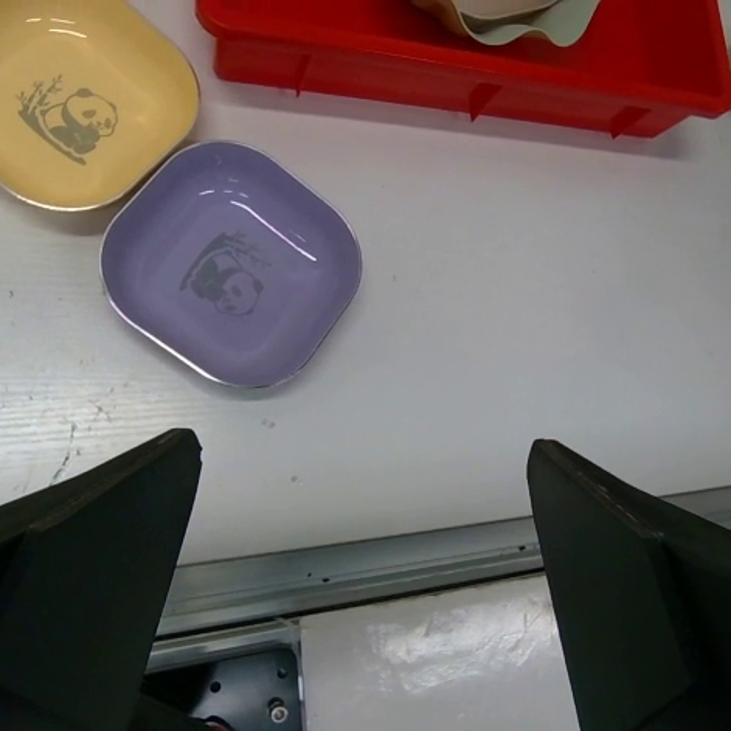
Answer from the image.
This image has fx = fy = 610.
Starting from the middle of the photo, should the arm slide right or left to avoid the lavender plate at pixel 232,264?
right
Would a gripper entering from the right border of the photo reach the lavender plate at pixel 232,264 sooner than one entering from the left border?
no
